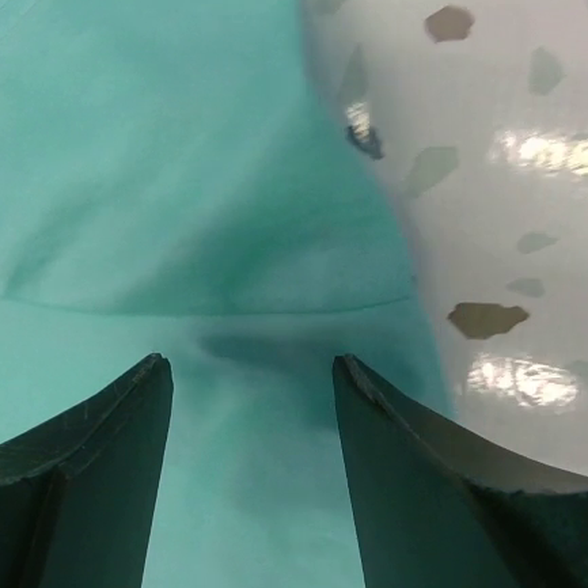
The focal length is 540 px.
1. Is the teal fabric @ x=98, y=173 located on the left relative to the gripper in this image? Reply YES or NO.
YES
2. How deep is the teal fabric relative to the fingertips, in the gripper's pointing direction, in cm? Answer in a sentence.
That'd be 4.9 centimetres.
